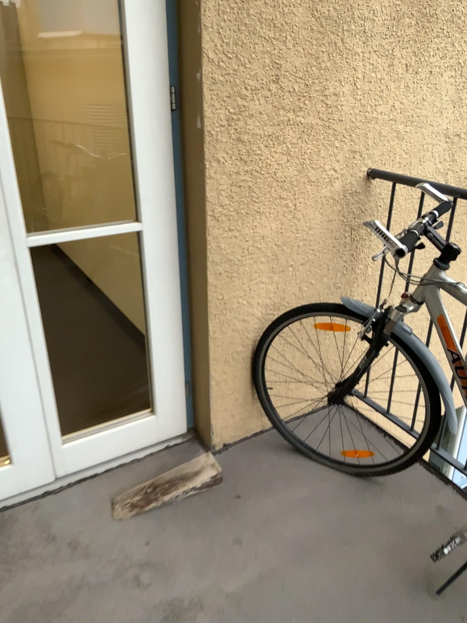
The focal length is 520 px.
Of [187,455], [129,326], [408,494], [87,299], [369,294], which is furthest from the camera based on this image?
[87,299]

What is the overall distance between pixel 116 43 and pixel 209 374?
192 cm

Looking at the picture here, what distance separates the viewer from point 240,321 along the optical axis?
6.36ft

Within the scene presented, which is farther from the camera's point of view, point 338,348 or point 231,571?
point 338,348

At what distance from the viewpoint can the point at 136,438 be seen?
205 centimetres

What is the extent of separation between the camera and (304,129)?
1768 millimetres

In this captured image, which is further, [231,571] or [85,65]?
[85,65]

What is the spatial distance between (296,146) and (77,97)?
1744mm

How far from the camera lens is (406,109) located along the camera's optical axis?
6.47 feet

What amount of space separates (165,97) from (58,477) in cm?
138

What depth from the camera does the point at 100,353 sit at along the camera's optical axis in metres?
2.81

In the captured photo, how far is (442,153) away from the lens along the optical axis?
7.09ft

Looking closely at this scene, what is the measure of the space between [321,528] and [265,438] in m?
0.48

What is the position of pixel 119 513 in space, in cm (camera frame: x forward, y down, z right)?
(178, 71, -39)

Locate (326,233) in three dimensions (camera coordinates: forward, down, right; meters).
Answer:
(1.99, -0.27, 0.36)

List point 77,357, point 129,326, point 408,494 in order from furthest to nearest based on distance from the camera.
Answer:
1. point 129,326
2. point 77,357
3. point 408,494

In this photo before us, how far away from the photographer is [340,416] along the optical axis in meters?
2.22

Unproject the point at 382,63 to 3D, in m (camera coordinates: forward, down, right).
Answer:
(1.84, -0.85, 0.53)

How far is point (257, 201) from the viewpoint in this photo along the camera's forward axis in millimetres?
1782

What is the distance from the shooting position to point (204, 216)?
170 centimetres

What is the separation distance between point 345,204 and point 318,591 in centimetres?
131

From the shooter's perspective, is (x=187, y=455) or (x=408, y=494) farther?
(x=187, y=455)

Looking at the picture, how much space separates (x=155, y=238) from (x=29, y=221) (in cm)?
188
